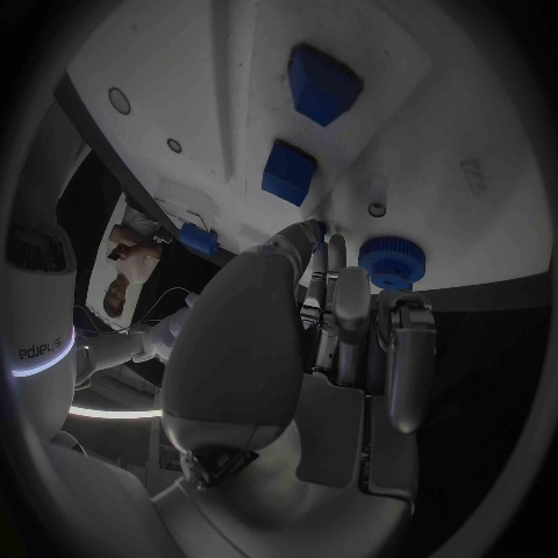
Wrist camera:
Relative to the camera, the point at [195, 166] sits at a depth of 9.5 centimetres.
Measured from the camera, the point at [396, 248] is 9.8 centimetres away.
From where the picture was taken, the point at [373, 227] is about 10.4 centimetres away.
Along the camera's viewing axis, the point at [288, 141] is 6.2 centimetres out.
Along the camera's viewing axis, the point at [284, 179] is 6.4 centimetres out.
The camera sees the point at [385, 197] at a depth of 6.6 centimetres.
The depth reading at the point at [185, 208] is 14.3 centimetres.
